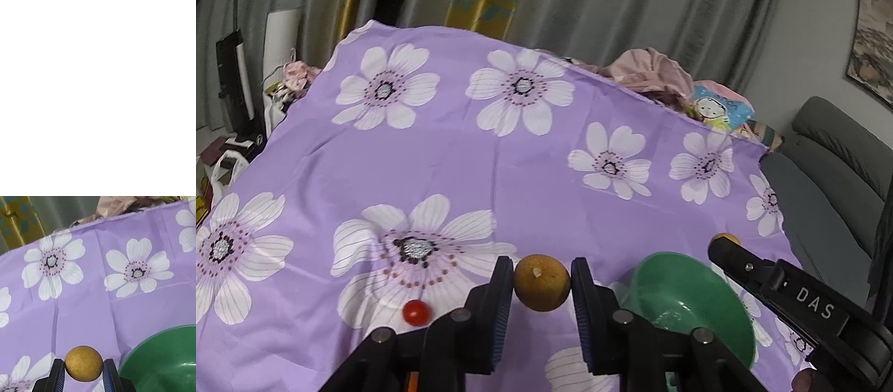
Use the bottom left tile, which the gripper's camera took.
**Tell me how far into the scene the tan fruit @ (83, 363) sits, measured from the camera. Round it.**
11 centimetres from the camera.

